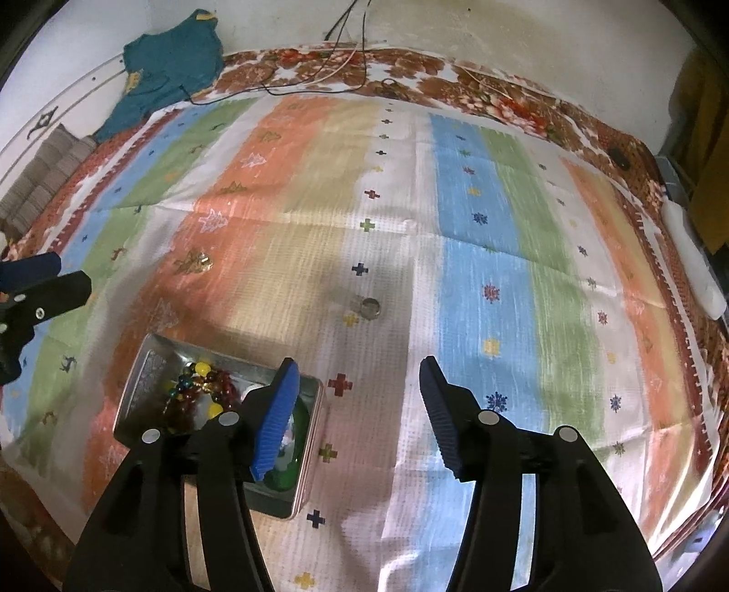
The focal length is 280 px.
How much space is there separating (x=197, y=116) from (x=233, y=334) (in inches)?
22.38

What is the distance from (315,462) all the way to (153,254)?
0.293 metres

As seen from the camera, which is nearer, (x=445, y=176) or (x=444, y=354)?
(x=444, y=354)

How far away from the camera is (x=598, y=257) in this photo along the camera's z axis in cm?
33.2

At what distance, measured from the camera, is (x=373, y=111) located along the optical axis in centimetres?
46.8

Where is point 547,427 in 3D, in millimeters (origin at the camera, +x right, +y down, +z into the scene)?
(177, 125, 206)

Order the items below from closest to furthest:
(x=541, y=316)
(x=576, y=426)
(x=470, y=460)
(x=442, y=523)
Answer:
(x=470, y=460)
(x=442, y=523)
(x=576, y=426)
(x=541, y=316)

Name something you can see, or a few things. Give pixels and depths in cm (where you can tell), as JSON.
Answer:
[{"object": "ring", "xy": [370, 308]}, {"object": "tin", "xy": [146, 369], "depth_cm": 15.9}, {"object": "striped cloth", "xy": [479, 273], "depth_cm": 28.5}]

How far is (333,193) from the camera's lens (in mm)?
331

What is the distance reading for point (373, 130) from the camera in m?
0.428

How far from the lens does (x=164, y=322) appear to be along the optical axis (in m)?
0.228

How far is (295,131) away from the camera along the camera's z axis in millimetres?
411

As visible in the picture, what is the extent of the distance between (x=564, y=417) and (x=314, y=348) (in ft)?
0.853

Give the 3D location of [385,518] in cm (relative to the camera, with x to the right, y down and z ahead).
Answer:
(1.6, 16.2, 15.9)

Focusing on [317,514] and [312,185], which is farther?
[312,185]

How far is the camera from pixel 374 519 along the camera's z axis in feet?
0.519

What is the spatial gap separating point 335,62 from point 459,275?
29.67 inches

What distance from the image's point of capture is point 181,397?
194 millimetres
